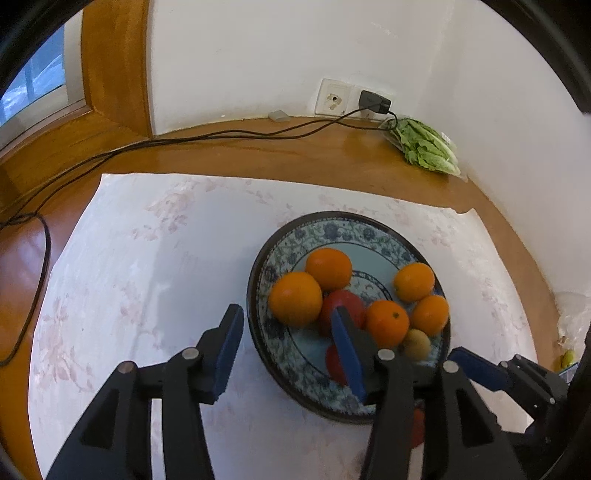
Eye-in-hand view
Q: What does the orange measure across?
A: 3.3 cm or so.
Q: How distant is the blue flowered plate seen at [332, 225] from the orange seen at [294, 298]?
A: My estimate is 9.5 cm.
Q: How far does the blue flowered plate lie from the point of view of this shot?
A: The blue flowered plate sits about 20.2 cm away.
